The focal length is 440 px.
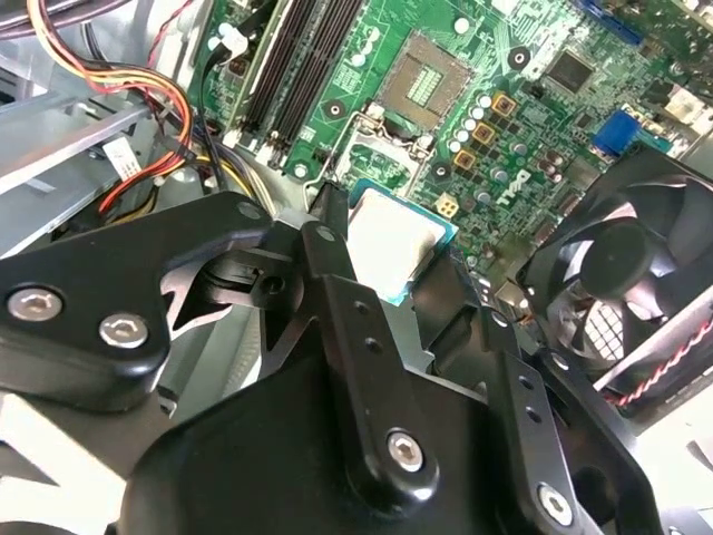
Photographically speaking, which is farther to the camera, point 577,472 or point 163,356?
point 577,472

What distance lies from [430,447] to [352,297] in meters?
0.034

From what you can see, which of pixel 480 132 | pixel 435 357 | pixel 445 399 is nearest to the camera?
pixel 445 399

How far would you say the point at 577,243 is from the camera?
0.230 m

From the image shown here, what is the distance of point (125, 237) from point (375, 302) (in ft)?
0.164

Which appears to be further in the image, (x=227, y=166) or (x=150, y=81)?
(x=227, y=166)

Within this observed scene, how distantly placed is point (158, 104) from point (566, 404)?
0.813ft

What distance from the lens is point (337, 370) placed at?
0.074 meters

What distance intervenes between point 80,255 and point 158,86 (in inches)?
7.30

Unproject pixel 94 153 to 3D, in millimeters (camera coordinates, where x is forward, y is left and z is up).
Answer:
(273, 163, 70)

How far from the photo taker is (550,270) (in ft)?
0.775

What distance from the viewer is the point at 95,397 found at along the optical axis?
0.061 m

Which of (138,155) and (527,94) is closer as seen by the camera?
(527,94)

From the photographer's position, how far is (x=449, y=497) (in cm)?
6.7

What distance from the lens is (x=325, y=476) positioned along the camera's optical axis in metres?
0.061

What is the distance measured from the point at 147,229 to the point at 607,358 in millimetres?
178

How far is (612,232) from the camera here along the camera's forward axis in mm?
200

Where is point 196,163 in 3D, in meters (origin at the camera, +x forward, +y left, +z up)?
(0.269, 0.097, 0.062)

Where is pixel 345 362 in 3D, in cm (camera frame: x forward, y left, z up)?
(7.3, 0.2, -1.6)

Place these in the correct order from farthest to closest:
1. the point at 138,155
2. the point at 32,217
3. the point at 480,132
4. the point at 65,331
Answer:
the point at 138,155
the point at 480,132
the point at 32,217
the point at 65,331

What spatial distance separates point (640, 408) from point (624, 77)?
0.597 feet

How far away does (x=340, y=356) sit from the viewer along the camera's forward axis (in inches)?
2.95

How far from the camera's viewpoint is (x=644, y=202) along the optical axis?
0.670 feet
